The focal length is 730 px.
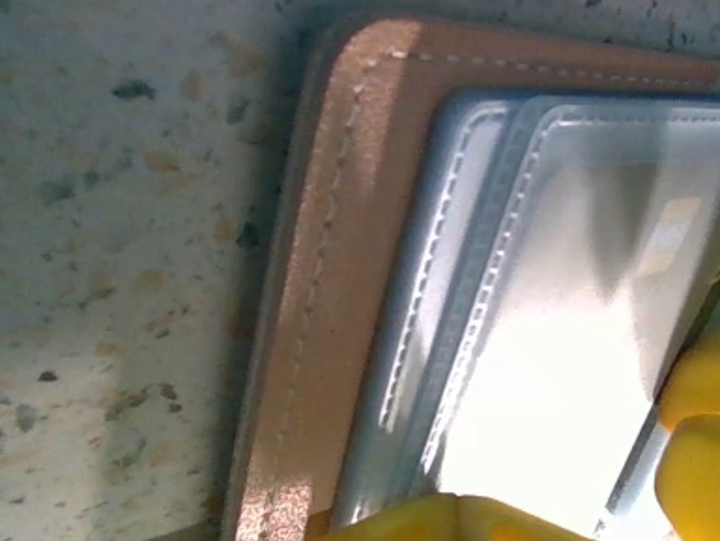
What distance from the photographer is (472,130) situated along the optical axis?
0.210ft

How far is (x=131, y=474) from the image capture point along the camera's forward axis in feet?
0.249

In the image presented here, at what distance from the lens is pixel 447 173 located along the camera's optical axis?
6.6cm

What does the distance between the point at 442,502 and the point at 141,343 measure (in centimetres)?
3.9

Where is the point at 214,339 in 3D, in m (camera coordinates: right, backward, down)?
(-0.014, -0.072, 0.007)

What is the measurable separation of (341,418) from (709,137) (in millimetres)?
56

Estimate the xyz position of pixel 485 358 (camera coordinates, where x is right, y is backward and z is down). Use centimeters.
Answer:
(1.4, -8.2, 1.0)

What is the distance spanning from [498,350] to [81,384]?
4.3 cm

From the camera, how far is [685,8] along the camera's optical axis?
84 mm

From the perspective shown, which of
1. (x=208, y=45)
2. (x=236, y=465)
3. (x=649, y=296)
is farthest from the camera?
(x=649, y=296)

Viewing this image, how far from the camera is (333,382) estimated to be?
2.96 inches

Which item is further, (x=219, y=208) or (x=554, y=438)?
(x=554, y=438)

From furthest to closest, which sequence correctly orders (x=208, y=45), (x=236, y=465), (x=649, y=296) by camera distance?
(x=649, y=296) → (x=236, y=465) → (x=208, y=45)

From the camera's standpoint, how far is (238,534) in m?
0.080

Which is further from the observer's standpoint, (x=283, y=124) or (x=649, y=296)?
(x=649, y=296)

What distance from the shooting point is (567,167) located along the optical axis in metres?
0.073

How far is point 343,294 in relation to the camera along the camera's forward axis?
6.9cm

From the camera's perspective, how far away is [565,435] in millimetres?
105

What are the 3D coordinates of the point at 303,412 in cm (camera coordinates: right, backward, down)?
(-0.6, -7.5, 1.4)

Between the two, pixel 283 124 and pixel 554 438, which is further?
pixel 554 438

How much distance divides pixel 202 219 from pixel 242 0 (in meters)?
0.019
